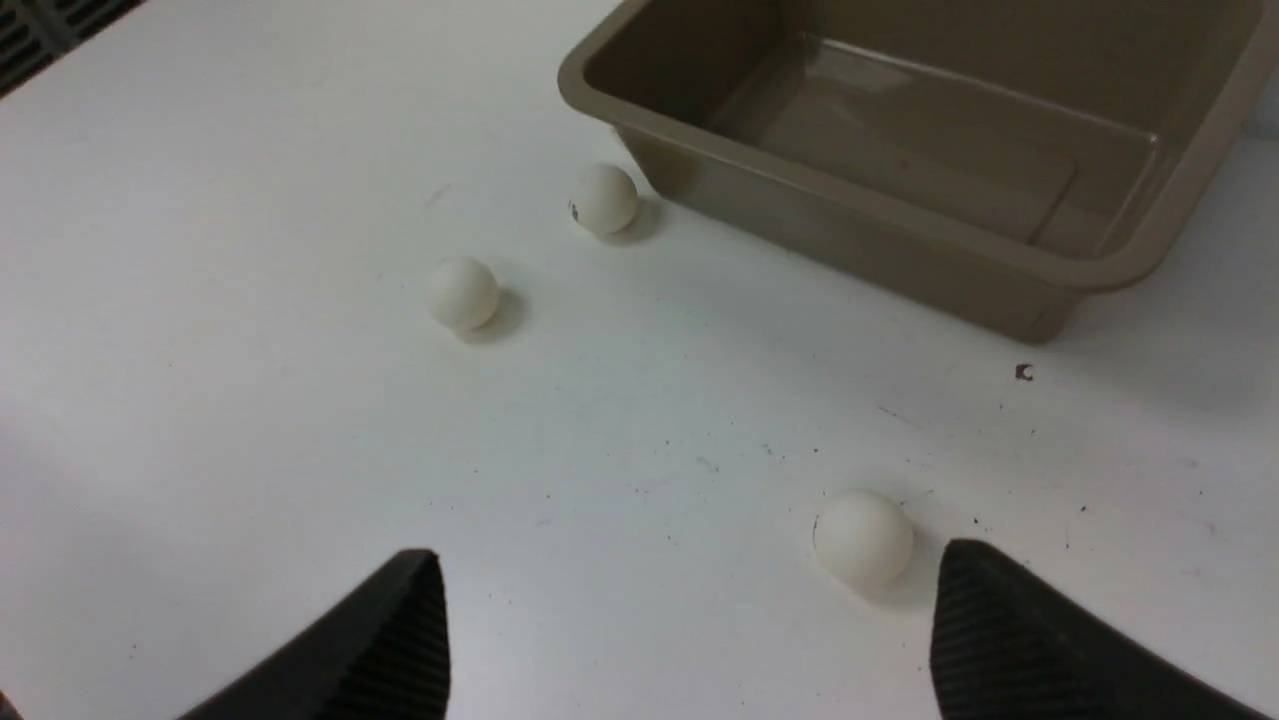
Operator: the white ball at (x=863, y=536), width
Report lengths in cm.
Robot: 3.9 cm
